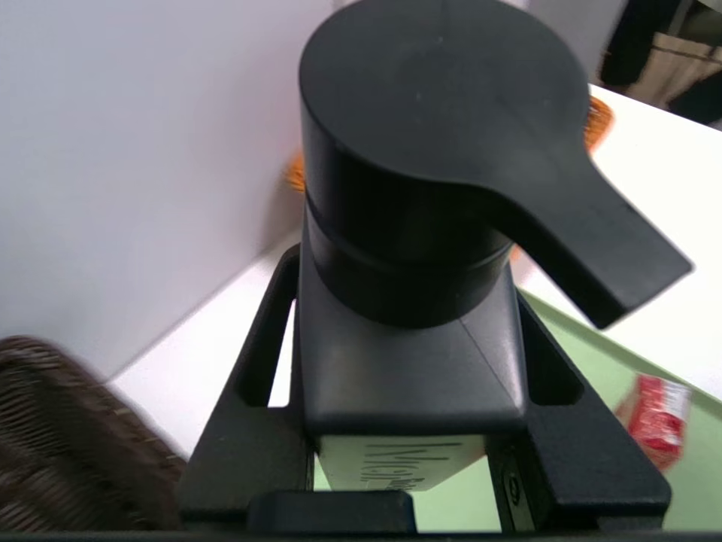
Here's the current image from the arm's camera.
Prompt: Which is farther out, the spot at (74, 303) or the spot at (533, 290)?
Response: The spot at (533, 290).

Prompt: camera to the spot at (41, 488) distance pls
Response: Approx. 31.4cm.

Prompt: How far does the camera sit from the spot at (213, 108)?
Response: Approx. 32.2cm.

